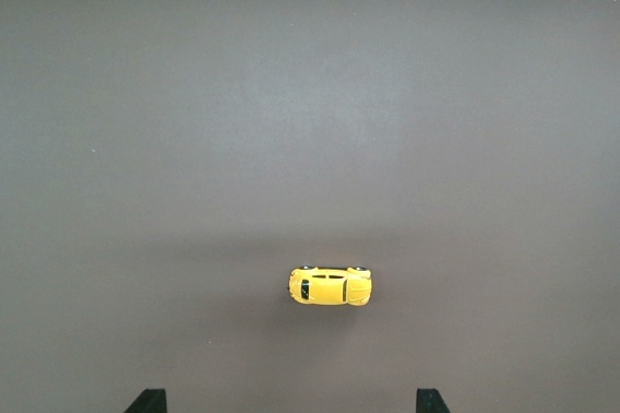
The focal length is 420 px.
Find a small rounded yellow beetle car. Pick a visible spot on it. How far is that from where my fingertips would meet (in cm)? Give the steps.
Where the fingertips would meet: at (293, 397), depth ≈ 16.4 cm
Small rounded yellow beetle car: at (330, 286), depth ≈ 52.5 cm
Forward = object depth - fingertip depth = 52.5 - 16.4 = 36.1 cm
Right of the fingertips ≈ 2.3 cm
Down from the fingertips ≈ -0.1 cm
Straight-line distance = √(forward² + right² + down²) = √(36.1² + 2.3² + (-0.1)²) = 36.2 cm
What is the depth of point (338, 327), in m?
0.57
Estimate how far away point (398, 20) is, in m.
0.51
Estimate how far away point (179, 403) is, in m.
0.58
